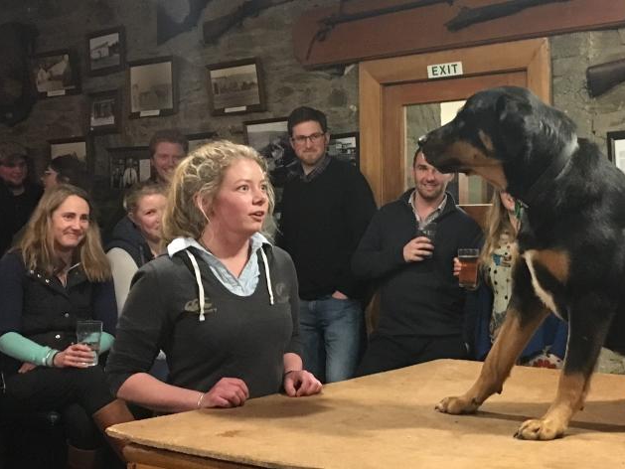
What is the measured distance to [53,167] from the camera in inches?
216

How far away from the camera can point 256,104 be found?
207 inches

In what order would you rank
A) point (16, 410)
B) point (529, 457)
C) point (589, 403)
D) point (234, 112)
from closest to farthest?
point (529, 457)
point (589, 403)
point (16, 410)
point (234, 112)

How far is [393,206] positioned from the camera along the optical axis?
418cm

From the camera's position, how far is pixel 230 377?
2096mm

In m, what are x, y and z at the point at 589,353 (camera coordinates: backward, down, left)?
(-1.52, 0.20, -0.47)

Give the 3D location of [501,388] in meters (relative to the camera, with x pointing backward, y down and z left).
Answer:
(-1.76, 0.30, -0.37)

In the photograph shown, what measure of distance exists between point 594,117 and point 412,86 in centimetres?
101

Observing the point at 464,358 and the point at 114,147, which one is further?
the point at 114,147

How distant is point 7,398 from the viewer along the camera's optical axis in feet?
12.0

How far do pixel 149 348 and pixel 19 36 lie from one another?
4940mm

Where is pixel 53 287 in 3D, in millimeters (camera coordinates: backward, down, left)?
(-3743, 216, 1053)

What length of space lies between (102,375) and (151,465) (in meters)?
2.11

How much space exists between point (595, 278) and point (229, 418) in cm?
77

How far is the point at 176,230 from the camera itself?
216 centimetres

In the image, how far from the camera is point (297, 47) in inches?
199

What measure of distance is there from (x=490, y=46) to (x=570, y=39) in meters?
0.41

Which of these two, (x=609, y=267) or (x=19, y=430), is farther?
(x=19, y=430)

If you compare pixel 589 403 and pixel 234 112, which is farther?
pixel 234 112

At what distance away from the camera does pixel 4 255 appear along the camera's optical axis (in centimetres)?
385

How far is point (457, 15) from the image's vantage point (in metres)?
4.40

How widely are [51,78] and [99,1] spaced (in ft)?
2.19

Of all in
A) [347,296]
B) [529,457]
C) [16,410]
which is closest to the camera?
[529,457]
